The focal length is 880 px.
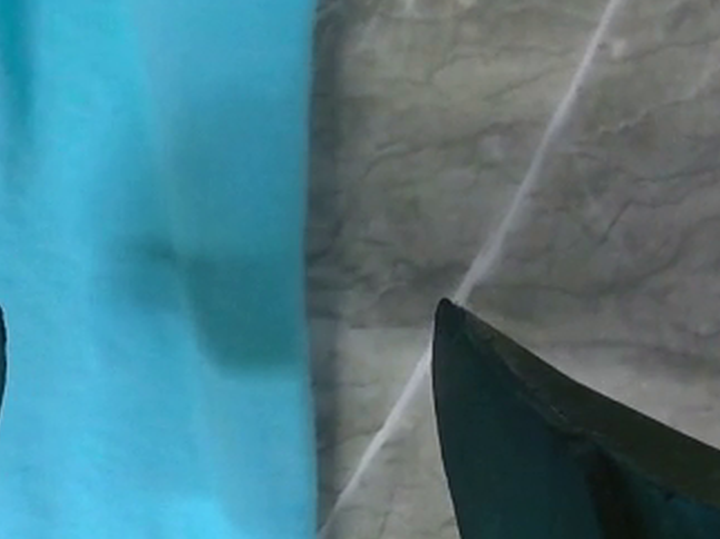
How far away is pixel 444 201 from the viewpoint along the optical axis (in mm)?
166

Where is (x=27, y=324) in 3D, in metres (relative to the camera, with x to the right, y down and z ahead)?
(-0.069, 0.011, 0.176)

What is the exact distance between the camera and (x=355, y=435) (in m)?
0.187

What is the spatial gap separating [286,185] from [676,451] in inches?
3.42

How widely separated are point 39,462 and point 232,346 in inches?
2.20

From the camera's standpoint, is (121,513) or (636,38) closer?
(636,38)

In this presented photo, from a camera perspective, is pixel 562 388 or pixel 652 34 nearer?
pixel 562 388

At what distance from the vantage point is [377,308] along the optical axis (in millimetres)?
176

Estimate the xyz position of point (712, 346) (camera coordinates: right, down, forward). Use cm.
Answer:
(6.5, 1.4, 17.3)

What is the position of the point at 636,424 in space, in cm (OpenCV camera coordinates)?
(2.9, 1.6, 9.8)

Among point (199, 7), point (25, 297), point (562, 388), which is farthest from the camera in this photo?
point (25, 297)

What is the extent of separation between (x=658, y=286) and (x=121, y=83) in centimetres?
10.5

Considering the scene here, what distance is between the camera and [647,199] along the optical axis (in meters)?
0.163

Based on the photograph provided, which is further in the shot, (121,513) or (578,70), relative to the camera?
(121,513)

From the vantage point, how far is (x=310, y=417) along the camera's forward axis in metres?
0.180

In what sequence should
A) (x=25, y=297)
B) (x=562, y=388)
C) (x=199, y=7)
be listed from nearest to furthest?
(x=562, y=388), (x=199, y=7), (x=25, y=297)

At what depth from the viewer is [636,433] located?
0.095m

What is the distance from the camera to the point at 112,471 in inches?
7.43

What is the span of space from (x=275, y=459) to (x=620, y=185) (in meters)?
0.086

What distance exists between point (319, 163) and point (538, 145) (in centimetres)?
3.9

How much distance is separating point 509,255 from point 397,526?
67 mm

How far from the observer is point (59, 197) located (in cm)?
16.5

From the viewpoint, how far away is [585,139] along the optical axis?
0.523 ft
